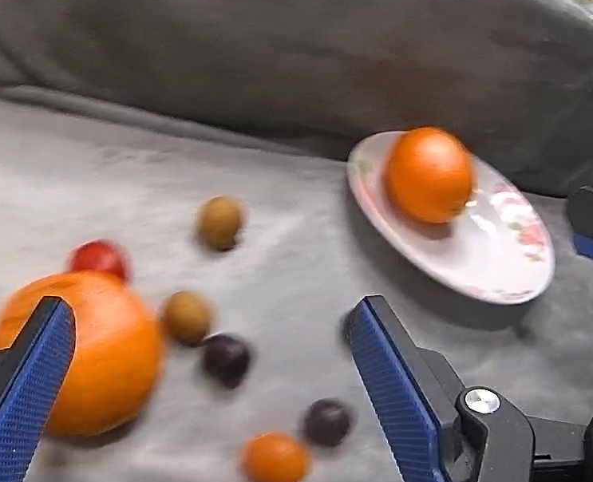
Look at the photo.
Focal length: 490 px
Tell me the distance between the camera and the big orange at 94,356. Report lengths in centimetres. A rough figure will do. It's about 17 cm away.
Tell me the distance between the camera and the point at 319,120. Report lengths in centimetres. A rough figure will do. It's about 37 cm away.
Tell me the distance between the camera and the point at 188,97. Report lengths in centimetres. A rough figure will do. It's about 34 cm away.
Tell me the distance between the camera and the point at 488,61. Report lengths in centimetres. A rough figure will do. It's about 36 cm away.
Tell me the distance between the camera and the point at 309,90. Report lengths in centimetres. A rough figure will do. It's about 35 cm away.
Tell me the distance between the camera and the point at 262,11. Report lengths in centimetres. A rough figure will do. It's about 30 cm away.
